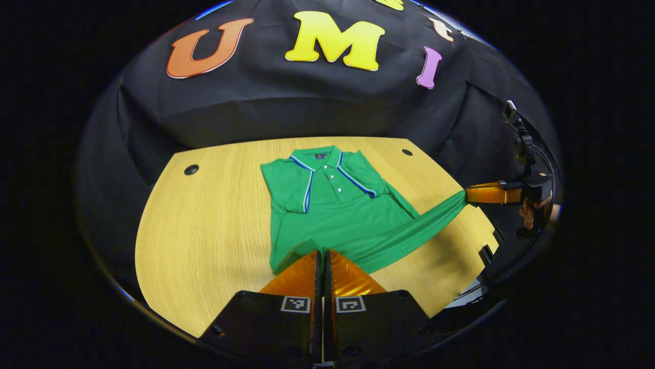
**From where this photo was taken, how far away is the surface at (244, 129)?**
I'd estimate 19.5 inches.

**What's the camera's distance to the surface at (430, 262)?**
About 10.6 inches.

**How far off is the surface at (323, 68) from whoever took this picture?**
Approximately 16.1 inches.

**Can you measure the surface at (394, 170) to the surface at (444, 187)?**
Roughly 8.5 inches in a straight line.

**hey which is further back, the surface at (404, 267) or the surface at (394, 170)**
The surface at (394, 170) sits farther back.

**the depth at the surface at (381, 224)?**
I'd say 13.3 inches.

